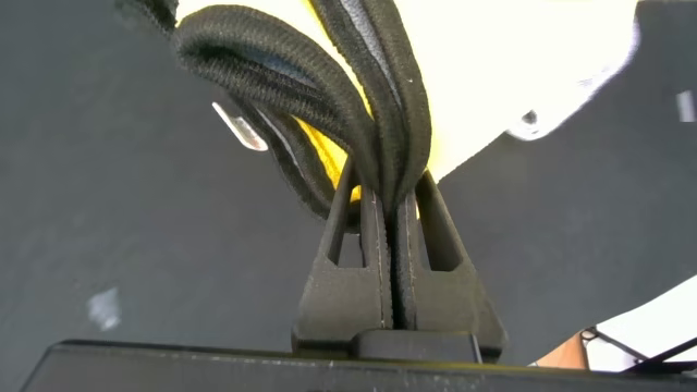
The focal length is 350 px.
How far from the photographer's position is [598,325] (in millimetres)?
339

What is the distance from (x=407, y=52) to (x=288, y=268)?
21.3 cm

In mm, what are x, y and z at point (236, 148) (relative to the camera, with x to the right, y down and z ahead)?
(-77, -34, 259)

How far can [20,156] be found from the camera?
0.762 ft

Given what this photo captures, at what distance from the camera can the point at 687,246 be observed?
1.152ft

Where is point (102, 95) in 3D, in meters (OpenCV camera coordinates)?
(-0.164, -0.068, 0.239)

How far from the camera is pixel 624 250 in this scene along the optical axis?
1.103 feet

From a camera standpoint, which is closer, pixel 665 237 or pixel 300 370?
pixel 300 370

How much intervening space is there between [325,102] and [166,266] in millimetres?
214

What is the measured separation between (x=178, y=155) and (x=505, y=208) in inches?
10.64

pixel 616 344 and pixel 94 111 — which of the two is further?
pixel 616 344

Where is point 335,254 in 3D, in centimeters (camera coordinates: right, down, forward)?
(-0.1, 1.4, 8.3)

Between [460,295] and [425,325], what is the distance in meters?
0.011

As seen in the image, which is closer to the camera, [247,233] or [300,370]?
[300,370]

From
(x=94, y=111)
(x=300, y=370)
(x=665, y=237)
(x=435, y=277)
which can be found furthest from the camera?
(x=665, y=237)

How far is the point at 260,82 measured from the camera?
0.338 ft

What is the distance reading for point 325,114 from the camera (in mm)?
103

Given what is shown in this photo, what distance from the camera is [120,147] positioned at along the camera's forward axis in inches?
9.60

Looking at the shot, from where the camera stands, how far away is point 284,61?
97 millimetres

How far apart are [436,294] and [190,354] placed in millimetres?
48

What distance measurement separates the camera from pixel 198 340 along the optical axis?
26.5 cm

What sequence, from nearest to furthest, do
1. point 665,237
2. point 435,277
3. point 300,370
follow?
point 300,370
point 435,277
point 665,237

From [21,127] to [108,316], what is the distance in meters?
0.141
